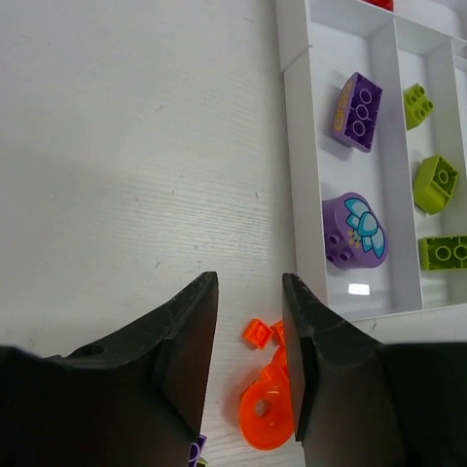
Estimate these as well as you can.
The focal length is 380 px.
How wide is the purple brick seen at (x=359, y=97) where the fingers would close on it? Roughly 1.4 inches
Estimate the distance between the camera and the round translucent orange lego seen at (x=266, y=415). Roughly 10.3 inches
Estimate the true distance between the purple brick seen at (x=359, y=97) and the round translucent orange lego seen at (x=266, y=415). Roughly 10.3 inches
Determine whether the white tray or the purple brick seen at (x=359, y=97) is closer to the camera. The purple brick
